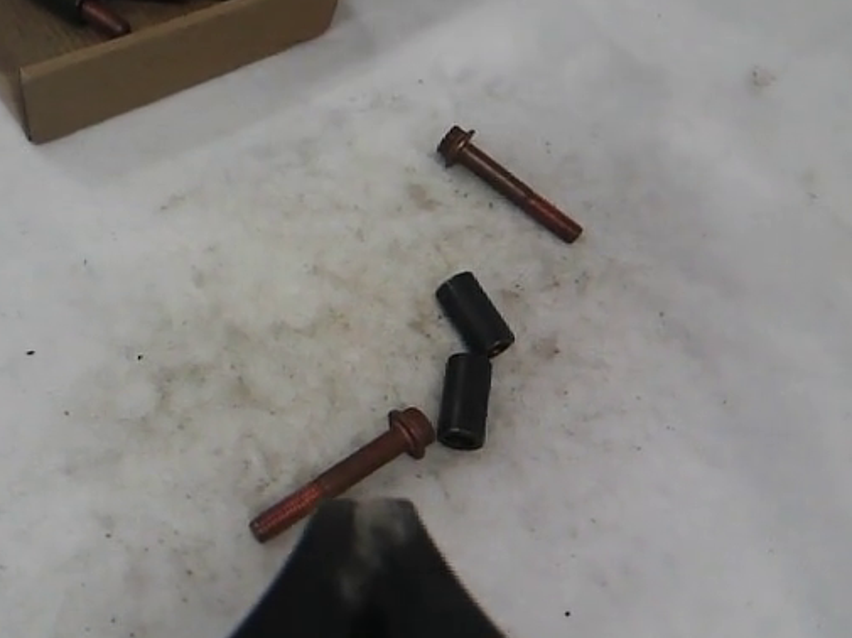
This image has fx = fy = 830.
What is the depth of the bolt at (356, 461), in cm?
29.9
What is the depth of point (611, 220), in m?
0.38
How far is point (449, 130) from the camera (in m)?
0.37
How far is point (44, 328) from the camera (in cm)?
30.7
